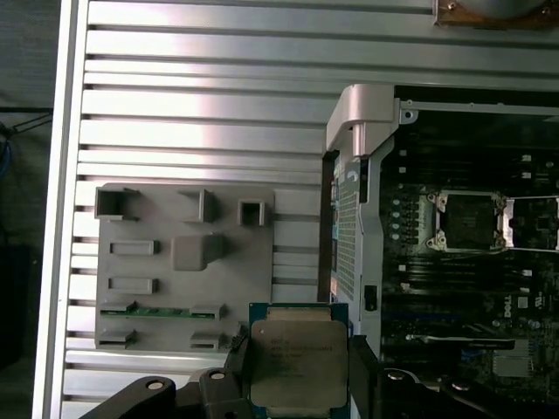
Input: What's the z-distance of the thin green strip at x=162, y=310 from the camera in centimeters? Answer in JSON.
Output: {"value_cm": 42.0}
Input: Which is further off, the point at x=56, y=211 or the point at x=286, y=318? Answer in JSON.
Output: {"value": "point at x=56, y=211"}
Input: Give the depth of the cpu at x=297, y=362 relative to the camera. Use centimeters. Answer in JSON.
Output: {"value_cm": 15.1}
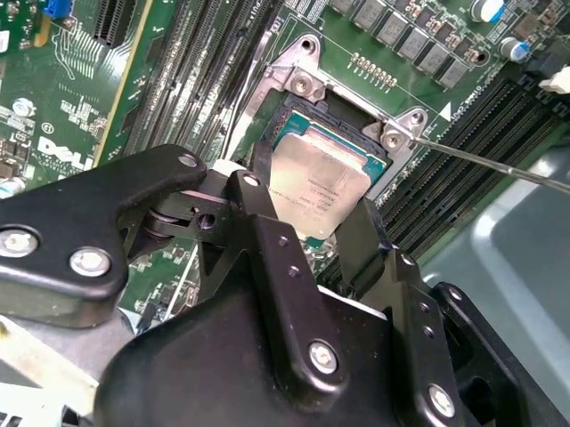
Input: What's the z-distance of the point at x=505, y=297 from the camera in centimeters? Answer in JSON.
Output: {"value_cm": 15.2}
Input: Which is further off, the cpu at x=322, y=181 or the point at x=239, y=329? Answer in JSON.
Output: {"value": "cpu at x=322, y=181"}
Input: Give the depth of the point at x=471, y=112 relative to the camera. Use centimeters. Answer in JSON.
Output: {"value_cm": 15.1}
